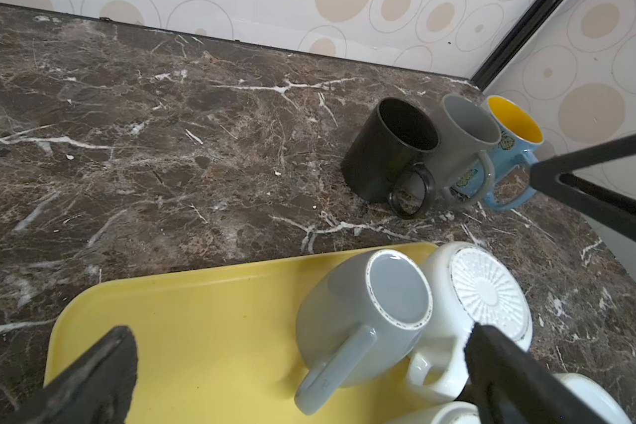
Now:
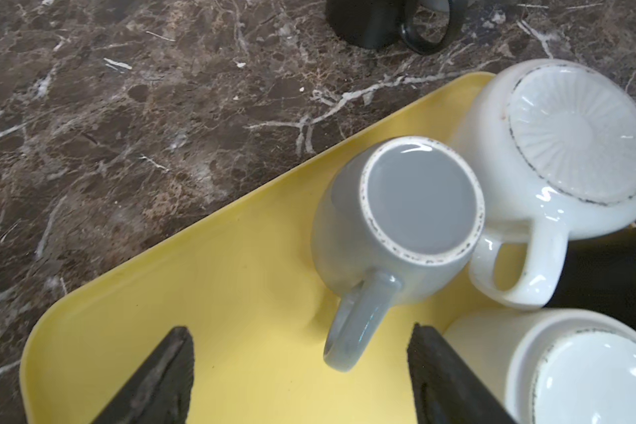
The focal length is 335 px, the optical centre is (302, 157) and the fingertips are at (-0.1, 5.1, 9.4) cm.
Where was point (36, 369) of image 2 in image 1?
[62, 335]
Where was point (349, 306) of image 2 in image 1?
[321, 367]
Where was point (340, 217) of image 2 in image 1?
[331, 296]
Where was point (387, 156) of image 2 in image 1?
[384, 257]
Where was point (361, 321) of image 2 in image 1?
[339, 364]
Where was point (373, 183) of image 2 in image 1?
[374, 267]
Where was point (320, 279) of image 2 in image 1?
[297, 348]
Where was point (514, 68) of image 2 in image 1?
[458, 242]
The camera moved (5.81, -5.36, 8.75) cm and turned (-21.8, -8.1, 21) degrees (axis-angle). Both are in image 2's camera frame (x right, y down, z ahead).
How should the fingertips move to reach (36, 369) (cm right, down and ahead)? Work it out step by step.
Same point in image 1: (62, 335)
Lens distortion: small
Corrected for the turn = (62, 335) rotated by (21.8, 8.1, -21) degrees = (195, 239)
Disparity in x = 195 - 36 = 159 px
Pixels from centre = 195 - 302 = -107 px
Depth = (focal length × move right - pixels from centre × move ahead) / disparity = (335 × 5.81 - (-107) × 8.75) / 159 = (1946.35 - (-936.25)) / 159 = 2882.6 / 159 = 18.1 cm
Right of the camera ≈ -14.4 cm
Down from the camera ≈ 10.7 cm
Offset = (right, down, depth) - fingertips = (-14.4, 10.7, 18.1) - (-0.1, 5.1, 9.4) = (-14.3, 5.6, 8.7) cm
Between the fingers? no
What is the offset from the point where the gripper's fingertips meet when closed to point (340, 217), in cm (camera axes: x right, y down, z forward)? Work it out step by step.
Same point in image 1: (331, 296)
Lens distortion: small, but non-square pixels can throw off triangulation
Depth by eye ≈ 15.3 cm
Right of the camera = (x - centre x) × depth / focal length = (340 - 302) × 15.3 / 335 = 1.7 cm
Down from the camera = (y - centre y) × depth / focal length = (217 - 157) × 15.3 / 335 = 2.7 cm
Offset = (right, down, depth) - fingertips = (1.7, 2.7, 15.3) - (-0.1, 5.1, 9.4) = (1.8, -2.4, 5.9) cm
Between the fingers? no
